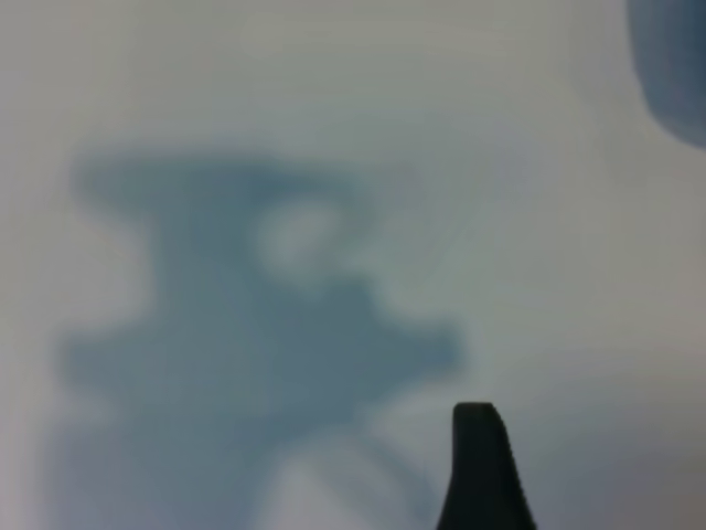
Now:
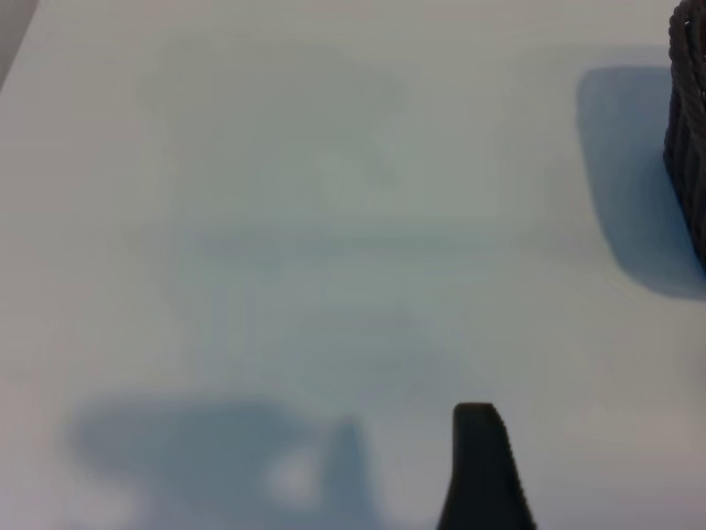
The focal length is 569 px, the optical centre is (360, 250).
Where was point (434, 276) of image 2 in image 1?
[444, 175]
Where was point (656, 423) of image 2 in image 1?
[662, 335]
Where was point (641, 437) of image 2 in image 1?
[644, 350]
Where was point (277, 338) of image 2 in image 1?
[275, 245]
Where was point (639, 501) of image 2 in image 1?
[632, 411]
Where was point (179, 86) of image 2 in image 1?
out of view
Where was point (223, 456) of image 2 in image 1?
[226, 367]
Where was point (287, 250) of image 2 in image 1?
[282, 142]
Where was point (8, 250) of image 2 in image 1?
out of view
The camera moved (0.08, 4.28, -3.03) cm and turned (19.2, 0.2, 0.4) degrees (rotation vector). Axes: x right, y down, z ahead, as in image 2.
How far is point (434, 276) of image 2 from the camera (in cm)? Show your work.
Same point in image 1: (444, 175)
Lens distortion: small
Corrected for the turn = (444, 175) rotated by (-19.2, -0.2, -0.4) degrees = (443, 367)
Disparity in y = 367 - 276 = 91 px
Pixels from centre = 367 - 250 = 117 px
Depth = (focal length × move down - pixels from centre × move ahead) / disparity = (569 × 4.28 - 117 × (-3.03)) / 91 = (2435.32 - (-354.51)) / 91 = 2789.83 / 91 = 30.7 cm
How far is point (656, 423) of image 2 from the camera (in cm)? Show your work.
Same point in image 1: (662, 335)
Lens distortion: small
Corrected for the turn = (662, 335) rotated by (-19.2, -0.2, -0.4) degrees = (696, 546)
Disparity in y = 546 - 423 = 123 px
Pixels from centre = 546 - 250 = 296 px
Depth = (focal length × move down - pixels from centre × move ahead) / disparity = (569 × 4.28 - 296 × (-3.03)) / 123 = (2435.32 - (-896.88)) / 123 = 3332.2 / 123 = 27.1 cm
